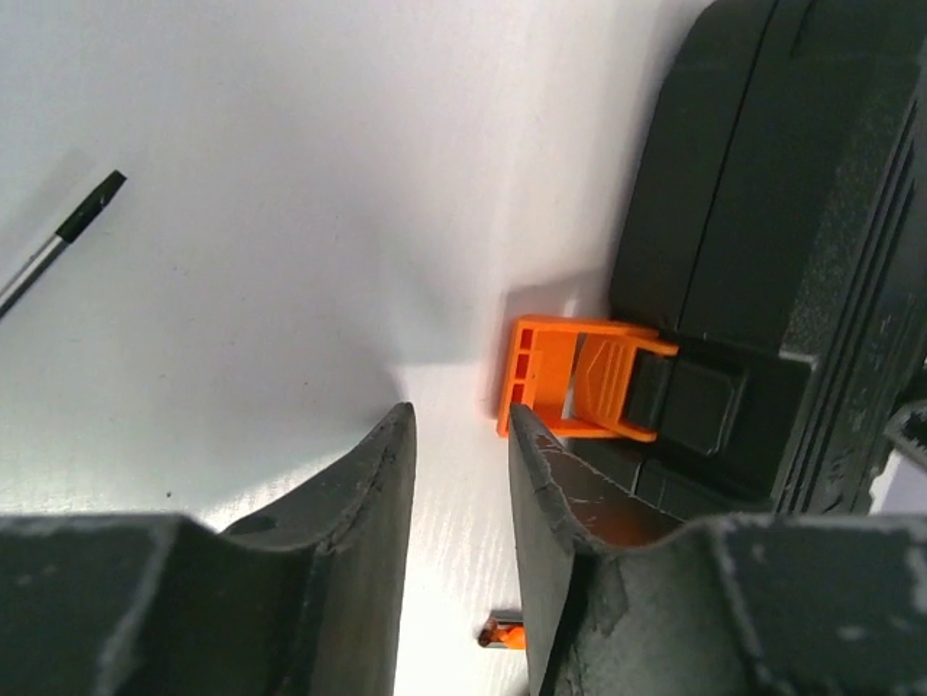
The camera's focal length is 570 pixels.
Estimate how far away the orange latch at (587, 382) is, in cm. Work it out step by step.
True size ≈ 3.6 cm
Opposite edges: (582, 437), (593, 321)
Size in pixels = √((593 − 582)² + (437 − 321)²) = 117 px
Depth = focal length × true size / size in pixels = 570 × 3.6 / 117 = 17.5 cm
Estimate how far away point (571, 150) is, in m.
0.160
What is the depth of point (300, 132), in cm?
11.3
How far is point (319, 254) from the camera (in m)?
0.123
